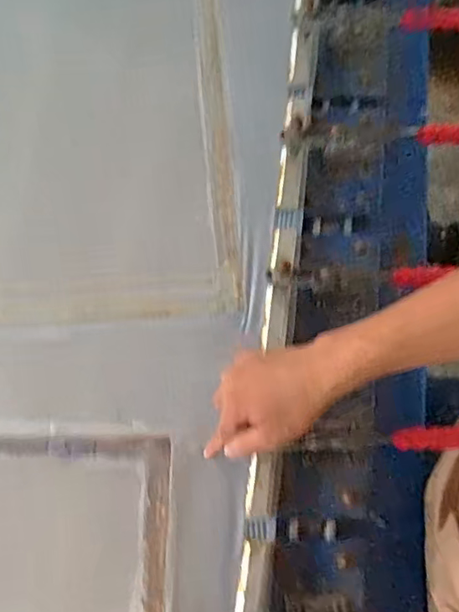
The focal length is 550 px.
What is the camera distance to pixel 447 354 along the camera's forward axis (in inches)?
16.80

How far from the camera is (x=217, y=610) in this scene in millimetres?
491

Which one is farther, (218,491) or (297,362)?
(218,491)

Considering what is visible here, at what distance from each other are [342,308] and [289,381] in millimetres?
169

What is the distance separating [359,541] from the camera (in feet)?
1.749

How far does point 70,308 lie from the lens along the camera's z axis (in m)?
0.582

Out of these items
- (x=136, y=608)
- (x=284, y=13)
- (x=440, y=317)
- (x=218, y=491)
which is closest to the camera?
(x=440, y=317)

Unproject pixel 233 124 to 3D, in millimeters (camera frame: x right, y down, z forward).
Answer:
(6, -393, 1254)

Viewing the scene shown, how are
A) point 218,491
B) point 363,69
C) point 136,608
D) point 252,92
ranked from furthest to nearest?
1. point 252,92
2. point 363,69
3. point 218,491
4. point 136,608

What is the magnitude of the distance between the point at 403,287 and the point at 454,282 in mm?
170

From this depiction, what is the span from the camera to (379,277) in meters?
0.594

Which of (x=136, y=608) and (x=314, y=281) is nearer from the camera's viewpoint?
(x=136, y=608)

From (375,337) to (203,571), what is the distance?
27.6cm

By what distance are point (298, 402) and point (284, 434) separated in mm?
29

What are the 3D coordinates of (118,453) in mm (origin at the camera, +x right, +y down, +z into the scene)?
(-112, 149, 539)

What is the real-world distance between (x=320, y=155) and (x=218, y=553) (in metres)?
0.457

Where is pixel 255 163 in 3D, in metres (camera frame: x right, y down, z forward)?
(0.060, -0.334, 1.348)

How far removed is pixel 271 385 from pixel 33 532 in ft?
1.145

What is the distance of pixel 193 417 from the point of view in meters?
0.557

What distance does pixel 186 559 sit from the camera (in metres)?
0.507

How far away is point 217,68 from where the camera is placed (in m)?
1.112

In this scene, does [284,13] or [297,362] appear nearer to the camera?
[297,362]

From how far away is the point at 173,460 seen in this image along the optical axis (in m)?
0.533
